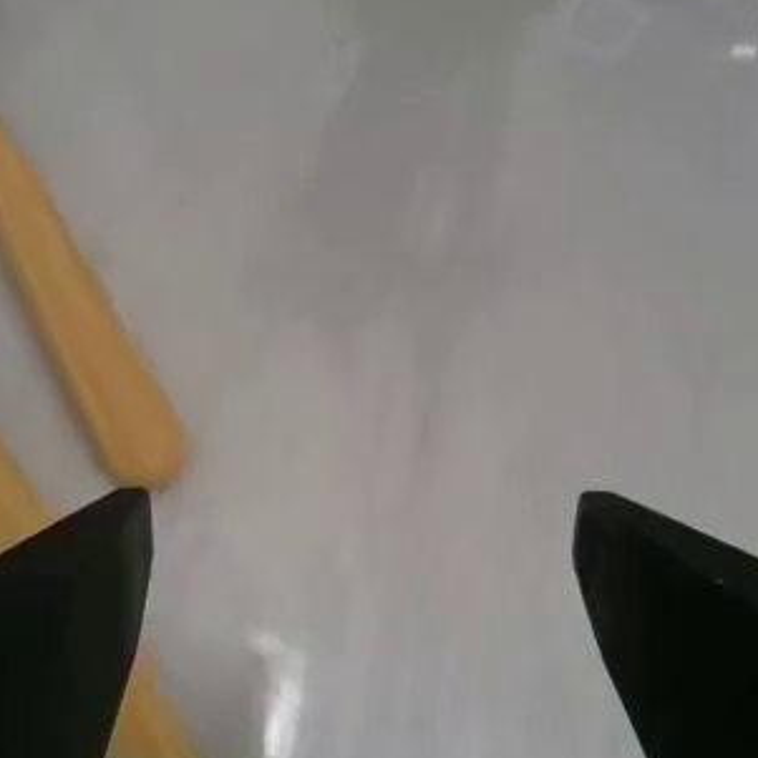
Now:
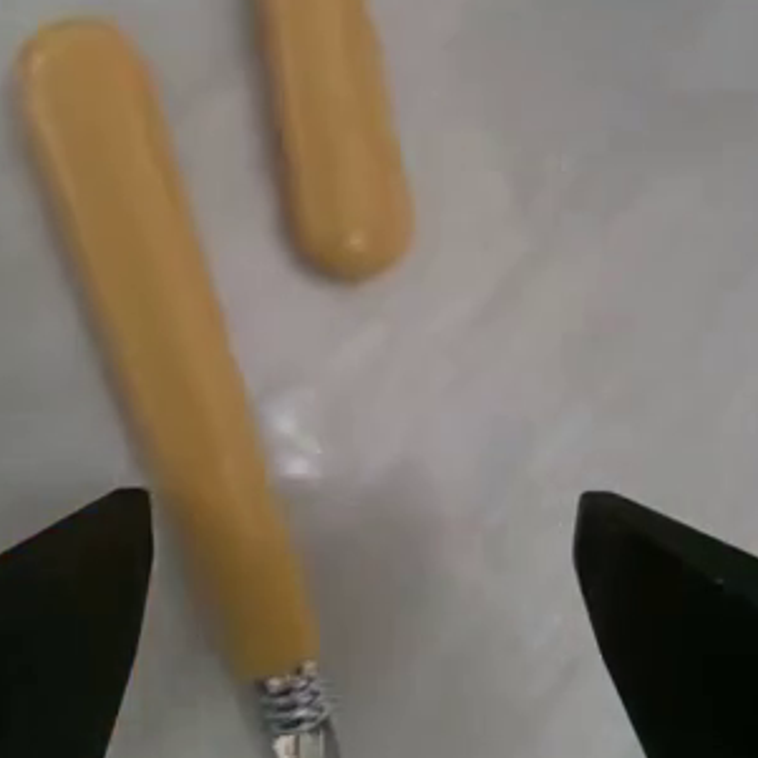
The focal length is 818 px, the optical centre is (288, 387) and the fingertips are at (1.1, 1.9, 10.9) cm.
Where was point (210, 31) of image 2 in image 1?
[13, 360]
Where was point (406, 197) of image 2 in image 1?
[180, 420]
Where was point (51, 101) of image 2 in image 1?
out of view
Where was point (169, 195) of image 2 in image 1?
[7, 475]
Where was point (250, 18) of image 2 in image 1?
[38, 344]
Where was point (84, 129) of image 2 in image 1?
out of view
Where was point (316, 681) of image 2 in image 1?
out of view
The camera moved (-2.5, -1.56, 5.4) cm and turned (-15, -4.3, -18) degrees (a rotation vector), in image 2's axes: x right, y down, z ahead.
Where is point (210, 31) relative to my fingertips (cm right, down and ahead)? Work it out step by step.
Same point in image 1: (13, 360)
Lens distortion: small
Corrected for the turn = (13, 360) rotated by (15, 4.3, 18) degrees = (122, 66)
Parallax in x = 122 − 210 = -88 px
Pixels from centre = 122 − 288 = -166 px
Depth = (focal length × move right − pixels from centre × move ahead) / parallax = (818 × (-2.5) − (-166) × 5.4) / (-88) = (-2045 − (-896.4)) / (-88) = -1148.6 / (-88) = 13.1 cm
Right of the camera = (x − centre x) × depth / focal length = (210 − 288) × 13.1 / 818 = -1.2 cm
Down from the camera = (y − centre y) × depth / focal length = (31 − 387) × 13.1 / 818 = -5.7 cm
Offset = (right, down, depth) − fingertips = (-1.2, -5.7, 13.1) − (1.1, 1.9, 10.9) = (-2.3, -7.6, 2.2) cm
Between the fingers? no
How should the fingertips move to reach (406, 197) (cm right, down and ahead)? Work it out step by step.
Same point in image 1: (180, 420)
Lens distortion: small
Corrected for the turn = (180, 420) rotated by (15, 4.3, 18) degrees = (268, 180)
Parallax in x = 268 − 406 = -138 px
Pixels from centre = 268 − 288 = -20 px
Depth = (focal length × move right − pixels from centre × move ahead) / parallax = (818 × (-2.5) − (-20) × 5.4) / (-138) = (-2045 − (-108)) / (-138) = -1937 / (-138) = 14.0 cm
Right of the camera = (x − centre x) × depth / focal length = (406 − 288) × 14.0 / 818 = 2.0 cm
Down from the camera = (y − centre y) × depth / focal length = (197 − 387) × 14.0 / 818 = -3.3 cm
Offset = (right, down, depth) − fingertips = (2.0, -3.3, 14.0) − (1.1, 1.9, 10.9) = (0.9, -5.2, 3.1) cm
Between the fingers? no
